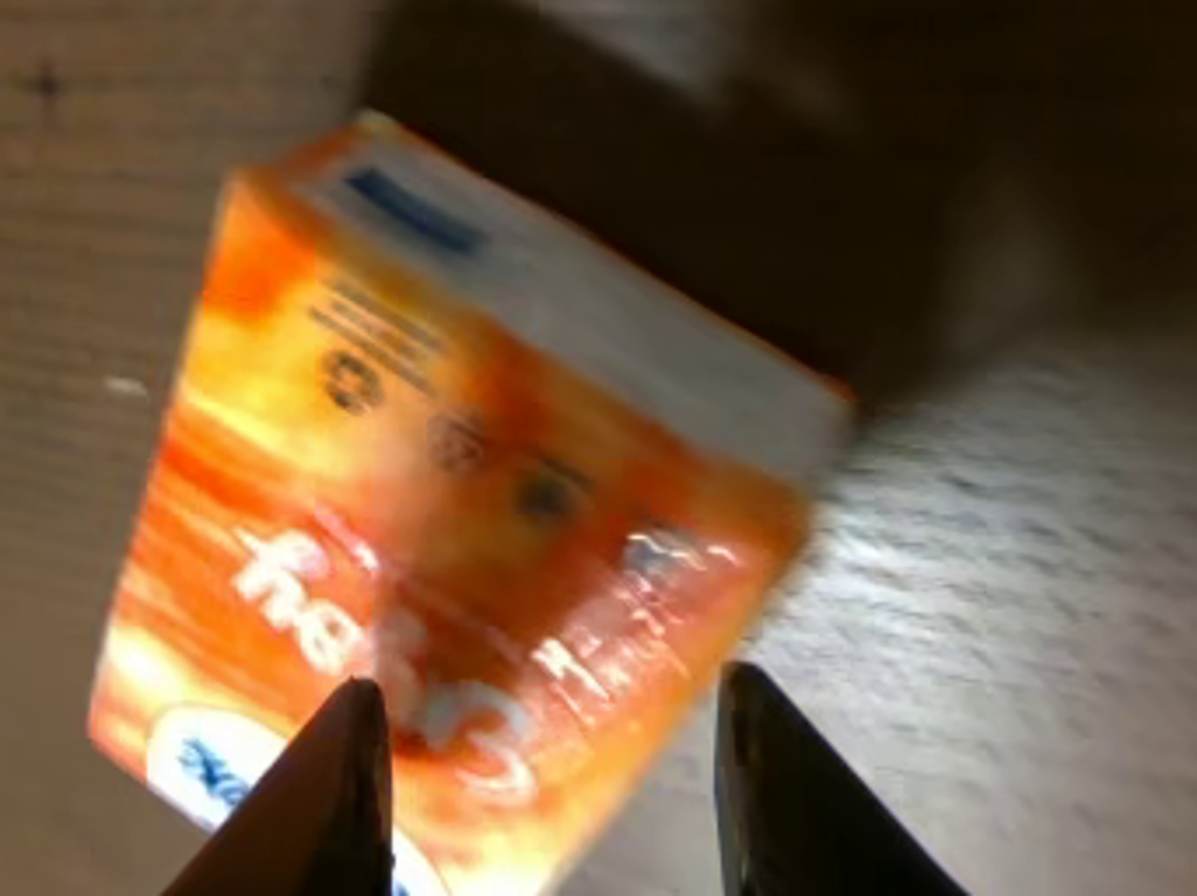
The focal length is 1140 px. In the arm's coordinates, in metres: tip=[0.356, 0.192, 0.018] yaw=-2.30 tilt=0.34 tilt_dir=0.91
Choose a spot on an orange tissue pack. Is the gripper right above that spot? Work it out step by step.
Orange tissue pack: at (495, 460)
Going straight down, the gripper lands at: (530, 764)
Error right in the image ≈ -0.003 m
Error up in the image ≈ 0.028 m
Image right, in the arm's axes = (cos(yaw), sin(yaw)) = (cos(-2.30), sin(-2.30)) = (-0.666, -0.746)
Image up, in the arm's axes = (-sin(yaw), cos(yaw)) = (0.746, -0.666)
Move = error right · image right + error up · image up = -0.003 · (-0.666, -0.746) + 0.028 · (0.746, -0.666) = (0.023, -0.016) m
Goal = tip + move = (0.356, 0.192) + (0.023, -0.016) = (0.379, 0.176) m
Length of the move = √(0.023² + (-0.016)²) = 0.028 m
Lined up (within 0.02 m)? 0.028 ≥ 0.02, so no
